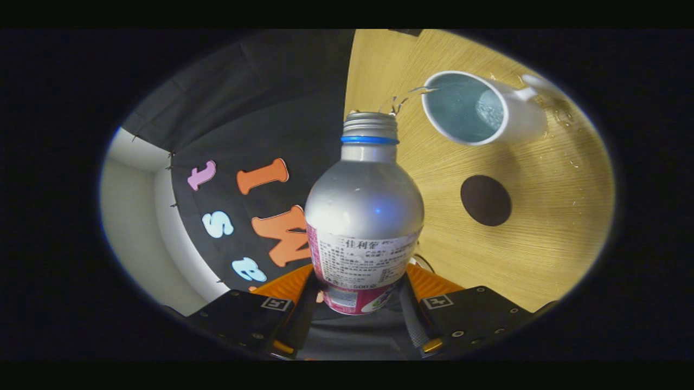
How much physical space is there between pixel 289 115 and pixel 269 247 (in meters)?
0.641

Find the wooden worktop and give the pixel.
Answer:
(547, 238)

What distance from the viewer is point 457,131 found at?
0.093 metres

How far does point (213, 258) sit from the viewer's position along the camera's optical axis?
662 mm

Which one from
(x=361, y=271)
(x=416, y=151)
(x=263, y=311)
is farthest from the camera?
(x=416, y=151)

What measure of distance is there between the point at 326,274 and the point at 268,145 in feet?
2.206

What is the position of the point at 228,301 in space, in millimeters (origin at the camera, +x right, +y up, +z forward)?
(-67, -62, 64)

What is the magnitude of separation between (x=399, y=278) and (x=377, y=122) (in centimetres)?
11.2

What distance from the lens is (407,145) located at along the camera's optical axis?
0.275 m

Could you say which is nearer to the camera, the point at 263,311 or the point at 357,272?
the point at 263,311

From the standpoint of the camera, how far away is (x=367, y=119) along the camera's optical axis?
0.254 feet

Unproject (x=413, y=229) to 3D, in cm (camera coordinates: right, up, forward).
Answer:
(3.1, -1.6, 8.4)

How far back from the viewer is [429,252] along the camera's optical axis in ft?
1.278

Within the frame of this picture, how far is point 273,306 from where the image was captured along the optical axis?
69mm

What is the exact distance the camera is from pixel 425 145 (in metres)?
0.229

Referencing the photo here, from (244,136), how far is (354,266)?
74.8cm

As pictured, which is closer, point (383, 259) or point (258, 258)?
point (383, 259)

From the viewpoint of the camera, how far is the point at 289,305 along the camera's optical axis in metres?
0.074
